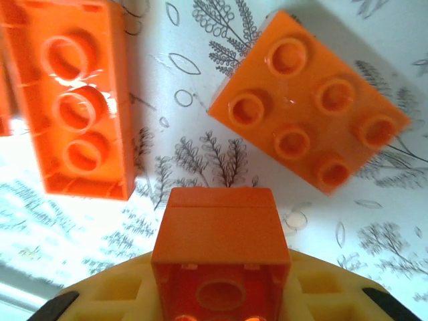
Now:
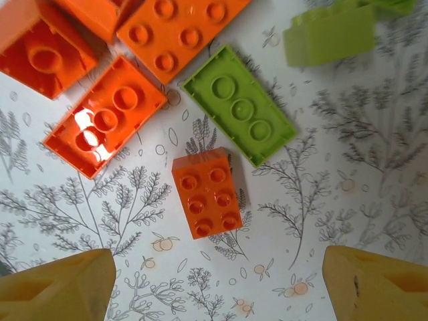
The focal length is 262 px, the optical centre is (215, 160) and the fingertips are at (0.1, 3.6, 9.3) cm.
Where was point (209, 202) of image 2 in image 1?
[311, 118]
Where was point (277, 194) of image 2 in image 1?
out of view
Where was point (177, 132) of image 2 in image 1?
[185, 52]
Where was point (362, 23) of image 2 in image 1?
out of view
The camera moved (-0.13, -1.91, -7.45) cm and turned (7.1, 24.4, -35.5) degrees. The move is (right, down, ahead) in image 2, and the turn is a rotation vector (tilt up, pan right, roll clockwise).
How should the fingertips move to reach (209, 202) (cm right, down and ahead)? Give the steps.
Same point in image 1: (311, 118)
Lens distortion: small
Corrected for the turn = (311, 118) rotated by (-7.1, -24.4, 35.5) degrees = (198, 178)
Parallax in y = 178 - 202 = -24 px
Pixels from centre = 178 - 160 = 18 px
Depth = (focal length * move down - pixels from centre * move ahead) / parallax = (262 * (-1.91) - 18 * (-7.45)) / (-24) = (-500.42 - (-134.1)) / (-24) = -366.32 / (-24) = 15.3 cm
Right of the camera = (x - centre x) * depth / focal length = (209 - 215) * 15.3 / 262 = -0.4 cm
Down from the camera = (y - centre y) * depth / focal length = (202 - 160) * 15.3 / 262 = 2.5 cm
Offset = (right, down, depth) - fingertips = (-0.4, 2.5, 15.3) - (0.1, 3.6, 9.3) = (-0.5, -1.1, 6.0) cm
Between the fingers? no
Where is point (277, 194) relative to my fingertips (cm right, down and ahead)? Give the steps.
Same point in image 1: out of view, so can't triangulate
Estimated depth ≈ 17.7 cm
Right of the camera = (x - centre x) * depth / focal length = (277 - 215) * 17.7 / 262 = 4.2 cm
Down from the camera = (y - centre y) * depth / focal length = (194 - 160) * 17.7 / 262 = 2.3 cm
Offset = (right, down, depth) - fingertips = (4.2, 2.3, 17.7) - (0.1, 3.6, 9.3) = (4.1, -1.3, 8.4) cm
Between the fingers? no
